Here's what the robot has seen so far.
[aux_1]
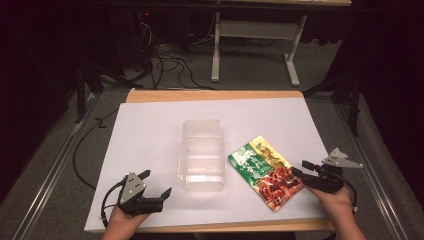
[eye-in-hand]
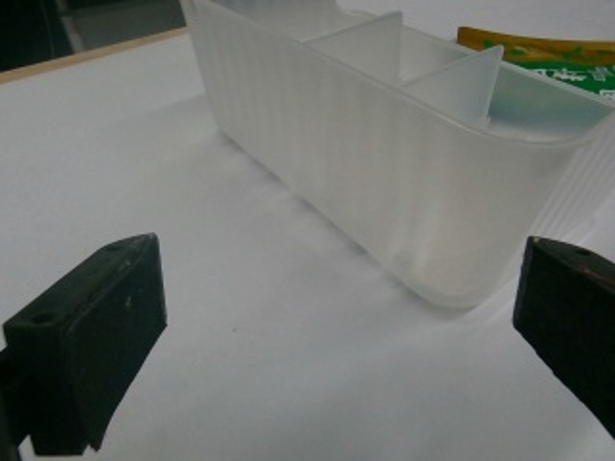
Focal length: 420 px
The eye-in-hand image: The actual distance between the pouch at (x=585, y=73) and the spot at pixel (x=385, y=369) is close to three hundred millimetres.
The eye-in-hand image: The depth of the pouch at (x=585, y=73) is three hundred twenty-five millimetres.
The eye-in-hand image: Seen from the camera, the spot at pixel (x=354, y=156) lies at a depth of one hundred seventy-six millimetres.
